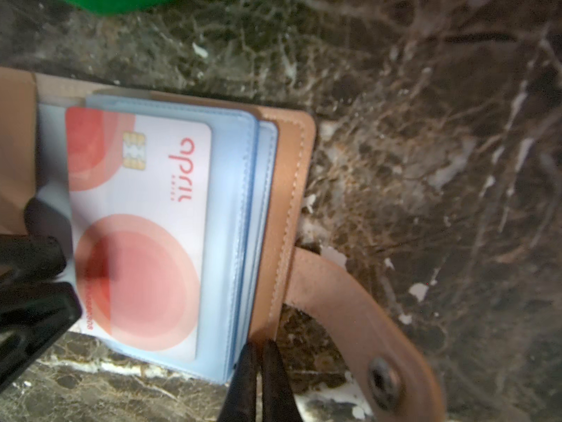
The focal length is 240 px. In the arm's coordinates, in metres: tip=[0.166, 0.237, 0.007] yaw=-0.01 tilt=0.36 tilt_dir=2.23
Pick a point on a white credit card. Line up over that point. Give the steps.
White credit card: pixel (137, 159)
Where the gripper would land: (258, 352)
Gap right in the picture ≈ -0.038 m
Gap up in the picture ≈ 0.070 m
Picture right, in the arm's axes = (cos(yaw), sin(yaw)) = (cos(-0.01), sin(-0.01)) = (1.000, -0.010)
Picture up, in the arm's axes = (-sin(yaw), cos(yaw)) = (0.010, 1.000)
Move = gap right · picture right + gap up · picture up = -0.038 · (1.000, -0.010) + 0.070 · (0.010, 1.000) = (-0.037, 0.070) m
New position = tip + move = (0.166, 0.237) + (-0.037, 0.070) = (0.129, 0.307) m
Distance to move = √((-0.037)² + 0.070²) = 0.079 m
Lined up already (within 0.02 m)? 0.079 ≥ 0.02, so no
